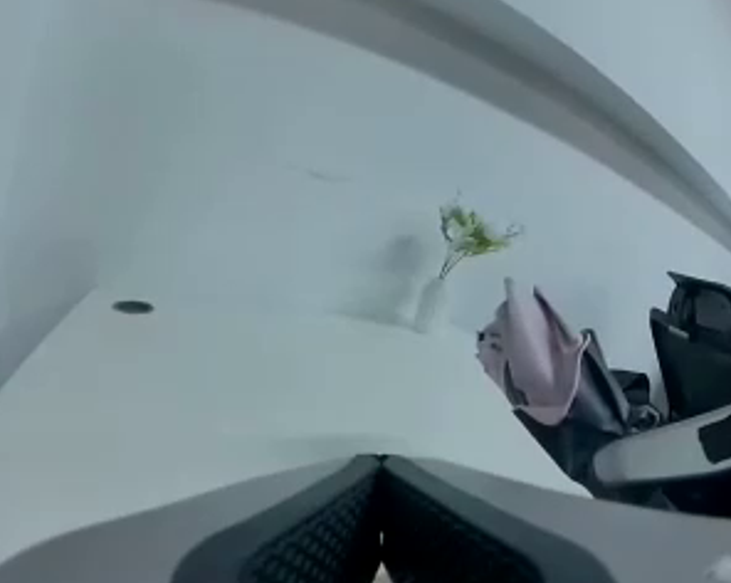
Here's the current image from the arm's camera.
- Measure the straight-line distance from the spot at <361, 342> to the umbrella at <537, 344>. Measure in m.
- 0.472 m
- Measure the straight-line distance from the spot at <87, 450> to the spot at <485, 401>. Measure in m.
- 0.485 m
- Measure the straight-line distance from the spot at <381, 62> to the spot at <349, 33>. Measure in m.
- 0.090 m
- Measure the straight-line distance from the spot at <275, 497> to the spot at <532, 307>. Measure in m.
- 0.204 m
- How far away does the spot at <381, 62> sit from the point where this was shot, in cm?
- 69.7 cm
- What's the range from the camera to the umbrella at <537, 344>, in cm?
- 21.5 cm
